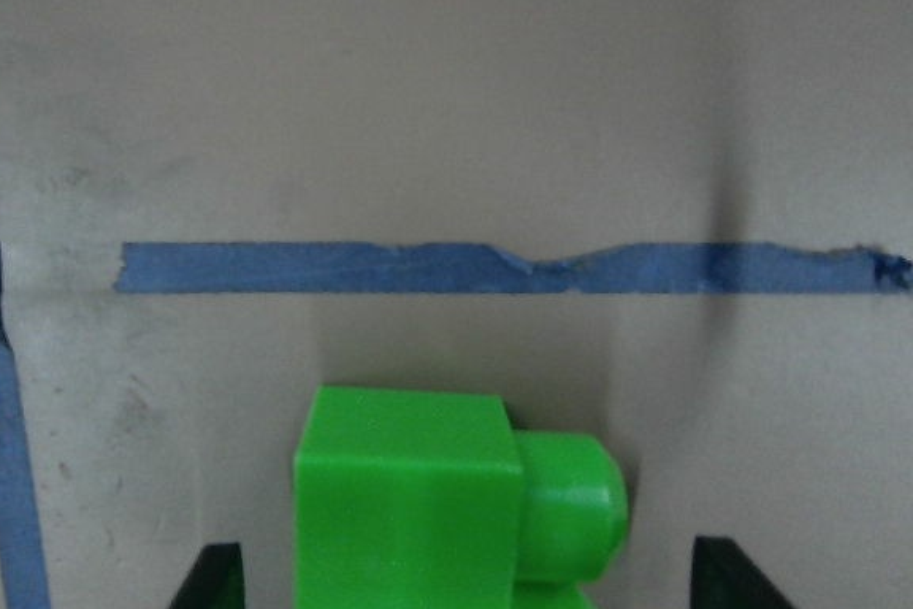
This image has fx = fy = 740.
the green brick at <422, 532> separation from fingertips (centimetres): 4
